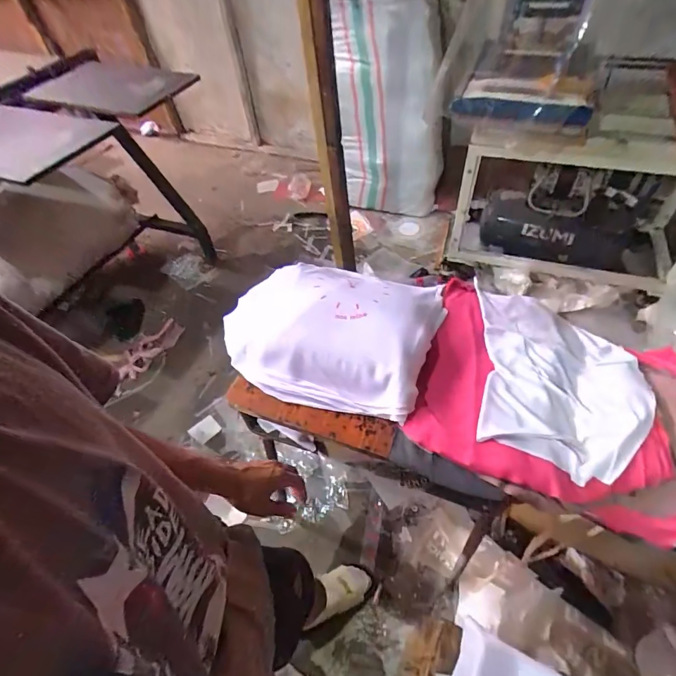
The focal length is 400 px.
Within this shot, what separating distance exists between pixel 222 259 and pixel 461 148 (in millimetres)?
1435

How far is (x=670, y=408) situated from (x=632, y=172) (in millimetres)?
1280

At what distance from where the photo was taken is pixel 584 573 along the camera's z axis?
1199mm

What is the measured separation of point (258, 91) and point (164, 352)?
5.690ft

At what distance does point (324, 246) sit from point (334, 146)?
950mm

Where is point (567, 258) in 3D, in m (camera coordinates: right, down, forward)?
(1.151, -0.397, 1.998)

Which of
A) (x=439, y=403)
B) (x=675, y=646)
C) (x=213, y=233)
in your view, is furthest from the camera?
(x=213, y=233)

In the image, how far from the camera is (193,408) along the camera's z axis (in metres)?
1.790

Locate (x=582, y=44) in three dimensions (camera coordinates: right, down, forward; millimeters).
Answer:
(784, -940, 1279)

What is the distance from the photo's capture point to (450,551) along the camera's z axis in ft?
4.194

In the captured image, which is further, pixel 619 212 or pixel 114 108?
pixel 619 212

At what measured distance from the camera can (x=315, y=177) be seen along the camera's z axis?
8.942 ft

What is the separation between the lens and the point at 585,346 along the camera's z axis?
847 mm

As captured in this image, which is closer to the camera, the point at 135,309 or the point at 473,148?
the point at 473,148

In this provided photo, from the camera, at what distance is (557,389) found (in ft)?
2.533

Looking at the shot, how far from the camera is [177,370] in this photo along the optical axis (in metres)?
1.968

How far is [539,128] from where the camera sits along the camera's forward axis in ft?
4.473

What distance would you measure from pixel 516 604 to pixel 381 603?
39.3cm

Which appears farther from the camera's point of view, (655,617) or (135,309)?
(135,309)

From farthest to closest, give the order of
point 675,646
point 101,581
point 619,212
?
point 619,212 > point 675,646 > point 101,581

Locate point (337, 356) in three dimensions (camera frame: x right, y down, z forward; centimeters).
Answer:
(-0.1, 3.8, 80.4)

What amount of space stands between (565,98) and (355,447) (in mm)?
1213

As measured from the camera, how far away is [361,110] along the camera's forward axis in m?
1.913
